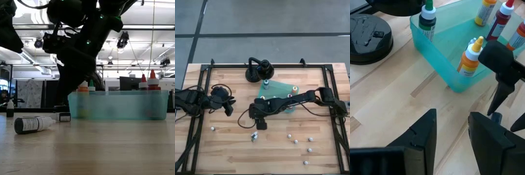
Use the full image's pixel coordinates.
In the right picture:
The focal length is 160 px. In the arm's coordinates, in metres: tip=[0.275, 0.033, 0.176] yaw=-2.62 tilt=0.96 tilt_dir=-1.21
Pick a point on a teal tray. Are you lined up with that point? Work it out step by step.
Teal tray: at (428, 46)
Where the gripper would land if lowered vertically: (423, 160)
Offset right in the image ~ -0.009 m, ignoring height (the point only appears right of the landing spot because of the viewpoint)
Offset up in the image ~ 0.195 m
Image right, in the arm's axes = (cos(yaw), sin(yaw)) = (cos(-2.62), sin(-2.62)) = (-0.867, -0.498)
Image up, in the arm's axes = (-sin(yaw), cos(yaw)) = (0.498, -0.867)
Move = offset right * image right + offset up * image up = -0.009 * (-0.867, -0.498) + 0.195 * (0.498, -0.867) = (0.105, -0.165) m
Target = tip + move = (0.275, 0.033) + (0.105, -0.165) = (0.380, -0.132) m
Length of the move = sqrt(0.105**2 + (-0.165)**2) = 0.196 m
Lined up (within 0.02 m)? 0.196 >= 0.02, so no
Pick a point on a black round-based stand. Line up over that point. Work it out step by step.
Black round-based stand: at (360, 37)
Where the gripper would land if lowered vertically: (423, 160)
Offset right in the image ~ -0.146 m
Offset up in the image ~ 0.221 m
Image right, in the arm's axes = (cos(yaw), sin(yaw)) = (cos(-2.62), sin(-2.62)) = (-0.867, -0.498)
Image up, in the arm's axes = (-sin(yaw), cos(yaw)) = (0.498, -0.867)
Move = offset right * image right + offset up * image up = -0.146 * (-0.867, -0.498) + 0.221 * (0.498, -0.867) = (0.237, -0.119) m
Target = tip + move = (0.275, 0.033) + (0.237, -0.119) = (0.512, -0.086) m
Length of the move = sqrt(0.237**2 + (-0.119)**2) = 0.265 m
Lined up before moving (within 0.02 m)? 0.265 >= 0.02, so no
